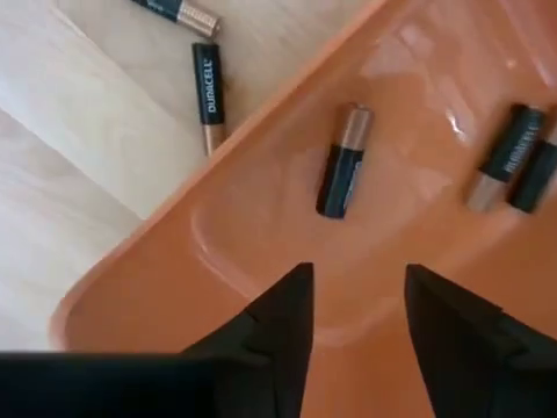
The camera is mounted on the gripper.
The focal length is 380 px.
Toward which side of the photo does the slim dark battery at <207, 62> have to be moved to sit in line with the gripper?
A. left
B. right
B

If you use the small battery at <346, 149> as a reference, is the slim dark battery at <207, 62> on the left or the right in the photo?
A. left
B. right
A

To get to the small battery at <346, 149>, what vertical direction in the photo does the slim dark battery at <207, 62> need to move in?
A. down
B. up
A

